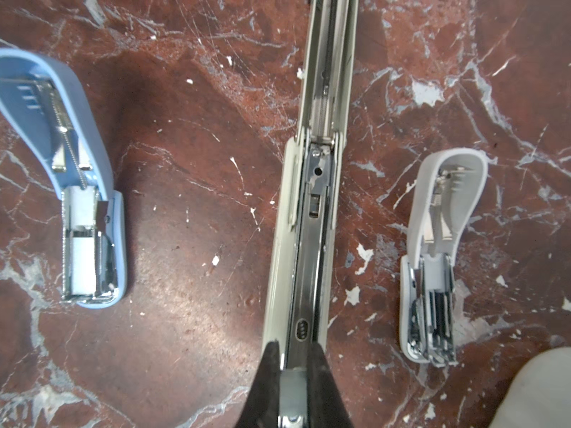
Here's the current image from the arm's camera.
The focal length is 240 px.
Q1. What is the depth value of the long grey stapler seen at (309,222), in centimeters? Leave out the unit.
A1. 11.6

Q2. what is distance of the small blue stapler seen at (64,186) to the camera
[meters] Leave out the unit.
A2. 0.121

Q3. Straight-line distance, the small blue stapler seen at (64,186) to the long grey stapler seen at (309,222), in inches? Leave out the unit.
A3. 4.8

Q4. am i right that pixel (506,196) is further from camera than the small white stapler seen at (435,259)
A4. Yes.

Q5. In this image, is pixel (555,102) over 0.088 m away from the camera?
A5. Yes.

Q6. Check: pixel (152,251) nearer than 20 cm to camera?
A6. Yes.

